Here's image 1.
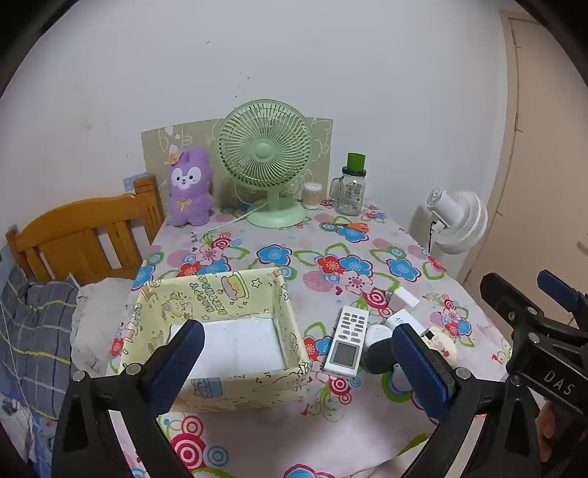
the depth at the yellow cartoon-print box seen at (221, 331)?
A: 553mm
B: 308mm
B
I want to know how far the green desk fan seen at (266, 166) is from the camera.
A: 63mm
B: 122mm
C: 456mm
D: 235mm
C
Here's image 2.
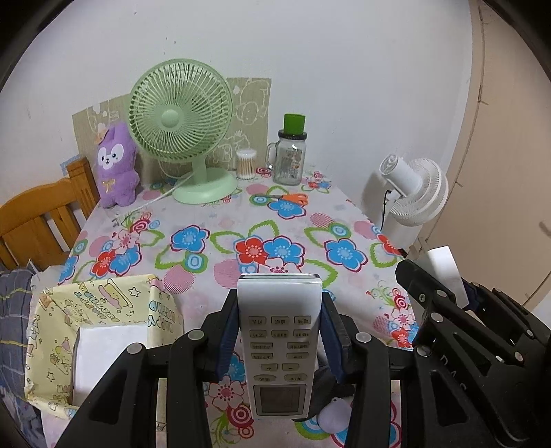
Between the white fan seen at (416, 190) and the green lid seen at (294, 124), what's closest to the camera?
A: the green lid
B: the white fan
A
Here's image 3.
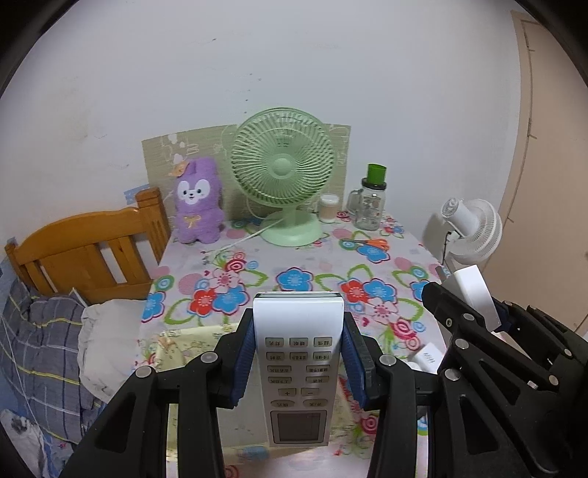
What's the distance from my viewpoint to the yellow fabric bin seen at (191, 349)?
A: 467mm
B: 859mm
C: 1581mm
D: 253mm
D
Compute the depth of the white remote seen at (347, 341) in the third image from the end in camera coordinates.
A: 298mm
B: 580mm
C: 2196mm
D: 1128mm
A
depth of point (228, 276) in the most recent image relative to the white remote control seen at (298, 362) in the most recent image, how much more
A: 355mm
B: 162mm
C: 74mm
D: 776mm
A
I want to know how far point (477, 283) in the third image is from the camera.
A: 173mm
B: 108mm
B
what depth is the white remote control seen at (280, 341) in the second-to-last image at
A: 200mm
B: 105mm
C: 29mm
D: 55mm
B
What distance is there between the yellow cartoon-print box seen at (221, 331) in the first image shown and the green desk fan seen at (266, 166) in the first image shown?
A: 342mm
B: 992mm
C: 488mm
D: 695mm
A
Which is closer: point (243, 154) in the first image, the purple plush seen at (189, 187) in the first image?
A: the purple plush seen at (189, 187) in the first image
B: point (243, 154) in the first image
B
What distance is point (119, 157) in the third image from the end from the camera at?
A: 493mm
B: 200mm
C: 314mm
A
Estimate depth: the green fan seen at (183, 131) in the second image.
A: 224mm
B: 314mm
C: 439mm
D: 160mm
B
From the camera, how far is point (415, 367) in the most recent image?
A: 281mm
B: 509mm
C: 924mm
A
